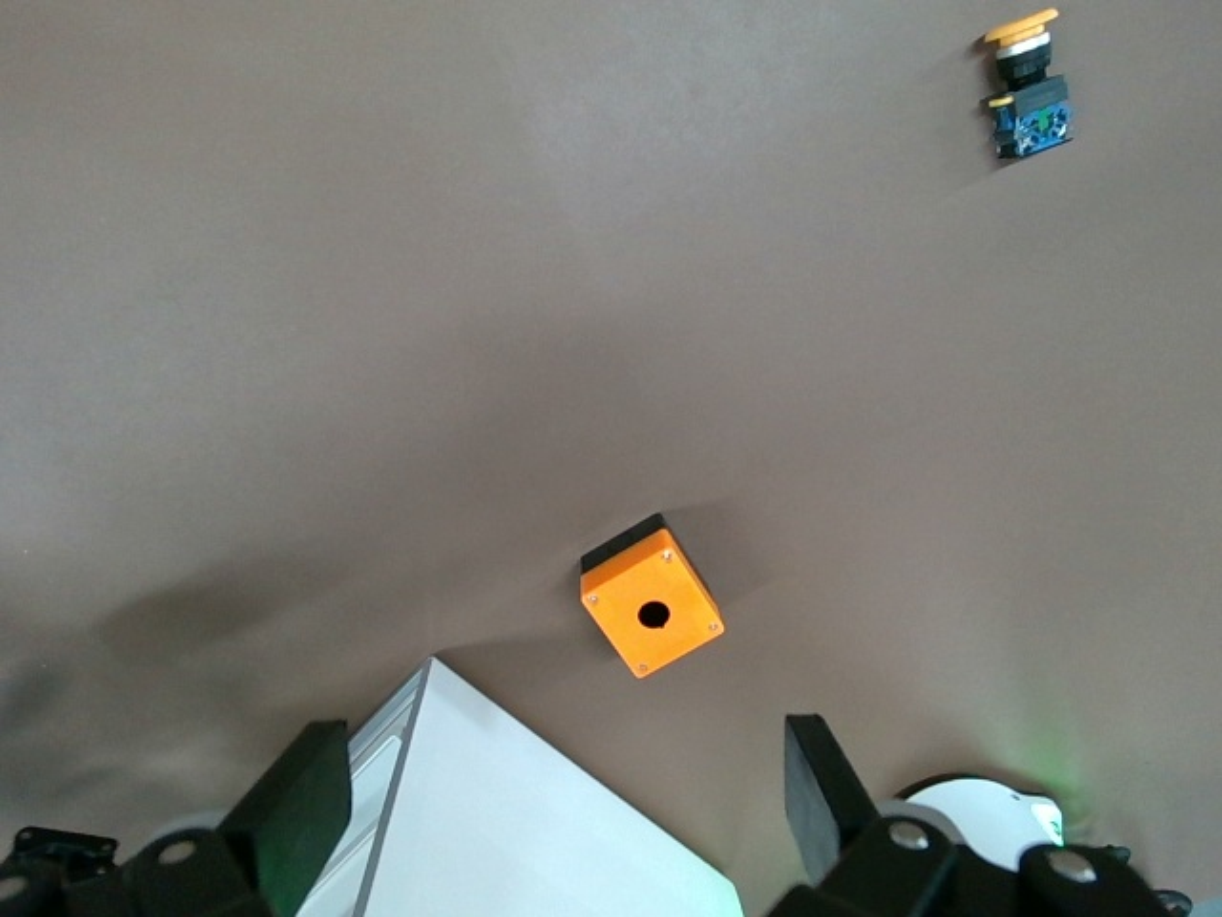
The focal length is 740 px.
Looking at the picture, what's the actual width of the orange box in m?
Maybe 0.08 metres.
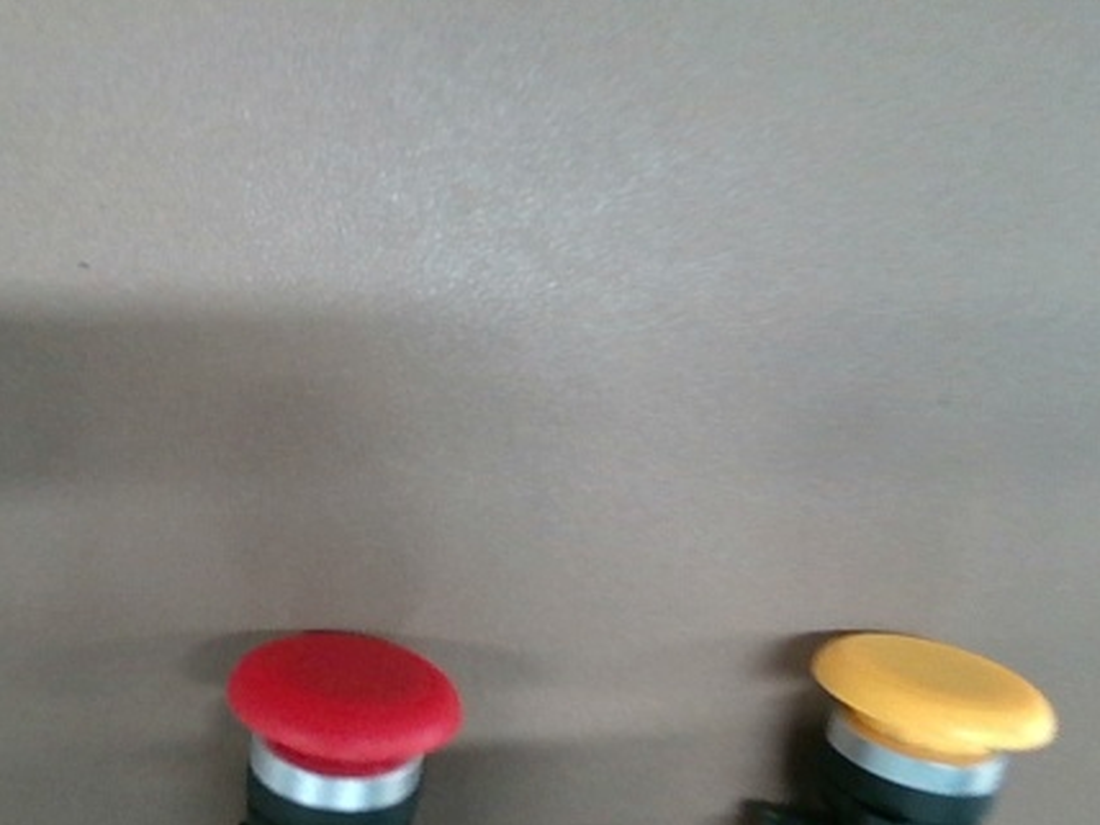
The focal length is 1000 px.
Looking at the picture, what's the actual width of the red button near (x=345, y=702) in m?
Maybe 0.04 metres.
